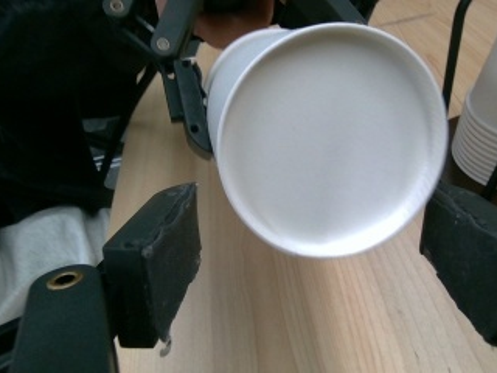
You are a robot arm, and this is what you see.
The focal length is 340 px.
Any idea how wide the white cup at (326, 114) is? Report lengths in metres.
0.069 metres
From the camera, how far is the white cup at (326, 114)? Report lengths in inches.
4.0 inches
